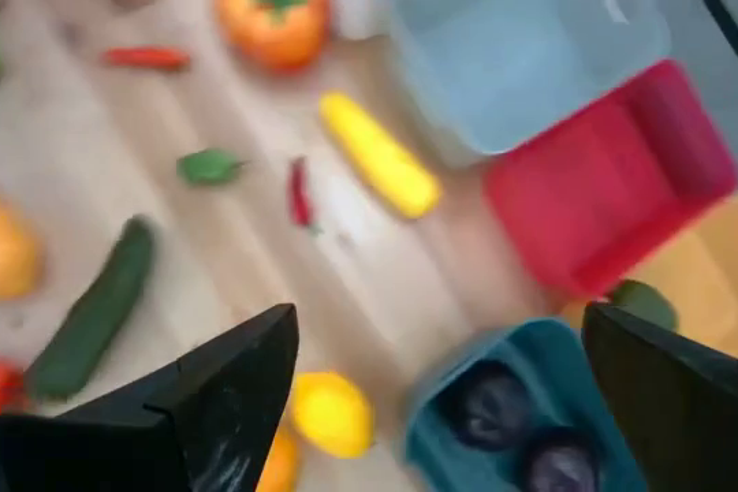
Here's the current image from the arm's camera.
### Teleop check: in the wrist view, should I jog up or down to line up with the green cucumber at (62,368), and how far (cm)?
Around 11.3 centimeters down, I think.

### I want to know how far the red basket at (600,189) is from the camera. (Unit: cm)
About 40.7 centimeters.

### What's the distance to the green cucumber at (62,368) from the camera position (cm)?
The depth is 27.9 centimeters.

### Is the red basket at (600,189) leftwards compared to the claw?
no

### After a 10 centimeters push forward along its pointing axis, is the end effector still shy of the red chili at (146,56)?
yes

### Under 10 centimeters from my fingertips to the teal basket at (539,349)?
no

### To aim at the red chili at (146,56), must I shift up or down in what my camera sees?
Up, in the image.

